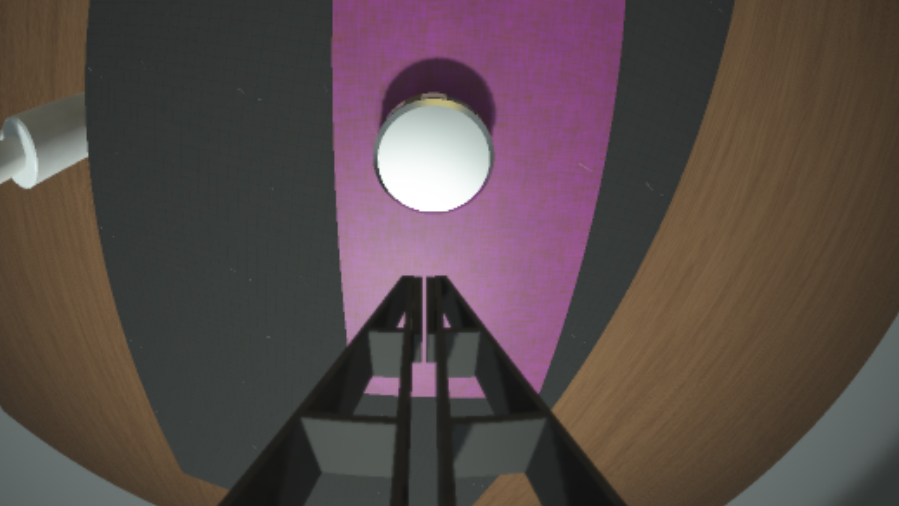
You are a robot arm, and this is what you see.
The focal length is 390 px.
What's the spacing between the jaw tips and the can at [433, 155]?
~16.9 cm
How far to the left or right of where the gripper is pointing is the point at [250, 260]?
16.6 cm to the left
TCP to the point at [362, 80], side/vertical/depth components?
4.6 cm to the left, then 3.7 cm up, then 20.4 cm forward
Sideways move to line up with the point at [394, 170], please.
2.1 cm to the left
